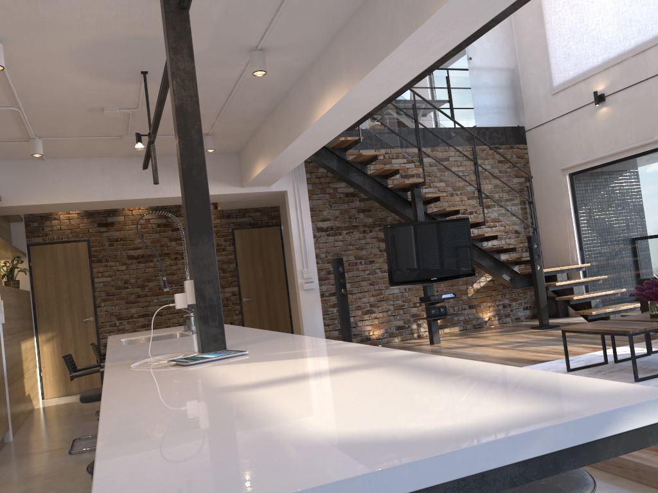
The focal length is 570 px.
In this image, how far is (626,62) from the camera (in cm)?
704

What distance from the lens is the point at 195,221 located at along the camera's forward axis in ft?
7.51

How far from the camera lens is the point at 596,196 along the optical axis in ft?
25.4

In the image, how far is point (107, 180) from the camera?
658 centimetres

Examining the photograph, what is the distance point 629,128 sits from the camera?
7099 millimetres

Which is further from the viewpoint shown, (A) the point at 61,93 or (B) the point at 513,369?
(A) the point at 61,93

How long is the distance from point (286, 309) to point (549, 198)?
4.33 meters

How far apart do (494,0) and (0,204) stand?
5551mm

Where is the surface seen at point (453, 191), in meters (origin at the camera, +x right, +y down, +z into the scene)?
(1.81, -0.92, 8.25)

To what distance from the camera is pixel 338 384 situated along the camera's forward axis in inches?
48.7

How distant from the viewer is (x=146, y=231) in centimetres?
837

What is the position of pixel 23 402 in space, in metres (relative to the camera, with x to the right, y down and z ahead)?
(-3.38, 1.62, 6.29)

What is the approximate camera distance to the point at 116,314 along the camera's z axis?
8131 mm

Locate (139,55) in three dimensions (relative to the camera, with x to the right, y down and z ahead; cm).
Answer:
(-133, -141, 401)

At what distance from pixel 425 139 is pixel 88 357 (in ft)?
17.9

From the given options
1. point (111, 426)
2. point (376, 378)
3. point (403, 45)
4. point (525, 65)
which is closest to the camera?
point (111, 426)

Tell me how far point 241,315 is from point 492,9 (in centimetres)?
661

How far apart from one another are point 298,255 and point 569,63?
15.1 feet

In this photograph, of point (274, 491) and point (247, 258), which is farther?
point (247, 258)

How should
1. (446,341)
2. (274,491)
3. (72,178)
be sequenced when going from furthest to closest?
(446,341) → (72,178) → (274,491)

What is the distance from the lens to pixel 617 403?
2.69ft

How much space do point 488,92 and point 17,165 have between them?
641 centimetres

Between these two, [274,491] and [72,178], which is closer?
[274,491]
